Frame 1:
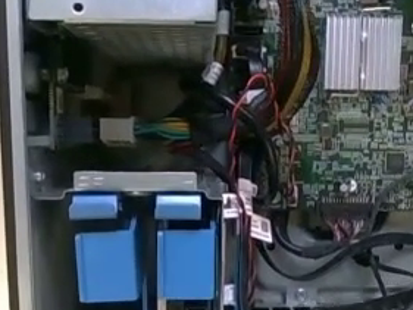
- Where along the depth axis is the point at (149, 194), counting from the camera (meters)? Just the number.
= 0.210
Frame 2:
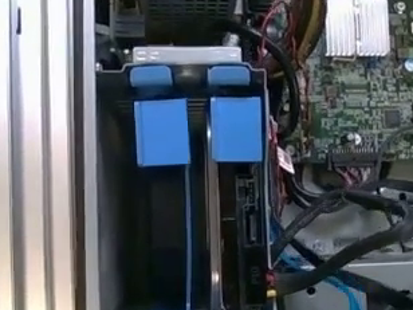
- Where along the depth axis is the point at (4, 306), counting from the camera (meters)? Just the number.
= 0.345
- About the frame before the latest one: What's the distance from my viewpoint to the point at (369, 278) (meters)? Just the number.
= 0.360
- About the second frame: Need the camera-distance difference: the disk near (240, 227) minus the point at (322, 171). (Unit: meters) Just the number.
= -0.143
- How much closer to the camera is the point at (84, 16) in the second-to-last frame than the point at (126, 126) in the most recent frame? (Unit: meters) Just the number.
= 0.050
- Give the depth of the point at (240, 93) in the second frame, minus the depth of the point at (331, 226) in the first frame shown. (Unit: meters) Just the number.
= -0.123
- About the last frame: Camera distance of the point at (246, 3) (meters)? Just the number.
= 0.358
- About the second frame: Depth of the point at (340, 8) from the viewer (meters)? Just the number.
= 0.361
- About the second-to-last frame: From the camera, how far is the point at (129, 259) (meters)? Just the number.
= 0.210
